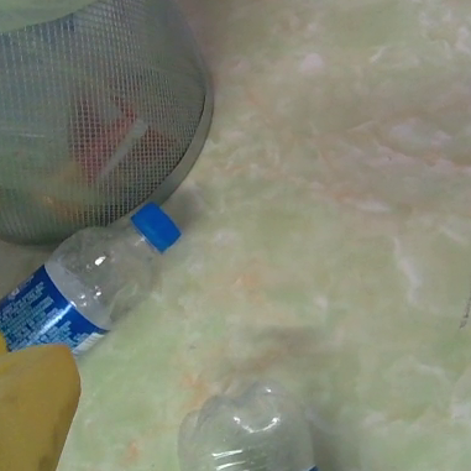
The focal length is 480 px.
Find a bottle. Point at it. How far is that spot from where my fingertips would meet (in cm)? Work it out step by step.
Where the fingertips would meet: at (315, 363), depth ≈ 9.3 cm
Bottle: at (98, 273), depth ≈ 27.8 cm
Ahead = object depth - fingertip depth = 27.8 - 9.3 = 18.5 cm
Right of the fingertips ≈ -12.3 cm
Down from the fingertips ≈ 2.1 cm
Distance = √(ahead² + right² + down²) = √(18.5² + (-12.3)² + 2.1²) = 22.3 cm
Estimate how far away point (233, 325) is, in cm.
29.6
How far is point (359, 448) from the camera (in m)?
0.254
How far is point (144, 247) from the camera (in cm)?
30.5
